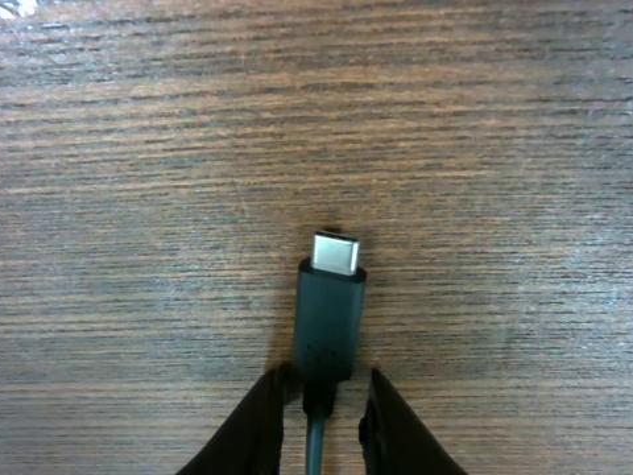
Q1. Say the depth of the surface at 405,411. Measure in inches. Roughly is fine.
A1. 3 in.

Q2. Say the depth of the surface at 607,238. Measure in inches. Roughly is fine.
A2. 3 in.

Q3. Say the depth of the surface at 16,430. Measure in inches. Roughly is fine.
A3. 4 in.

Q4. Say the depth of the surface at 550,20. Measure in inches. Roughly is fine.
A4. 2 in.

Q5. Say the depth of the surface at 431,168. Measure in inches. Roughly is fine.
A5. 3 in.

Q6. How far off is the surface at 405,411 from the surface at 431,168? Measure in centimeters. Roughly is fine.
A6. 4 cm.

